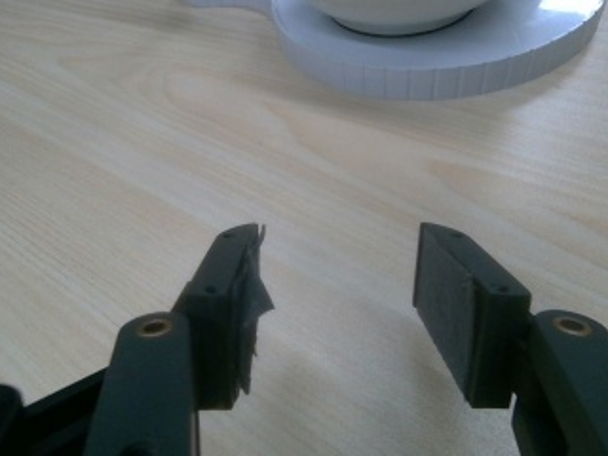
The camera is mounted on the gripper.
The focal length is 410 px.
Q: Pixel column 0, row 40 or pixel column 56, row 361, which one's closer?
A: Pixel column 56, row 361
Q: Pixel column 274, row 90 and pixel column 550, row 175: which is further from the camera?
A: Pixel column 274, row 90
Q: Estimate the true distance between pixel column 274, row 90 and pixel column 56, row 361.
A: Roughly 14.6cm
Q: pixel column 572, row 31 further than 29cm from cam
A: No
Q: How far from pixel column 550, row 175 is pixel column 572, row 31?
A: Roughly 7.5cm
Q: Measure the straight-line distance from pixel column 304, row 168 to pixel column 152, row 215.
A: Roughly 6.3cm
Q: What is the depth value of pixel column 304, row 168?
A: Roughly 16.6cm
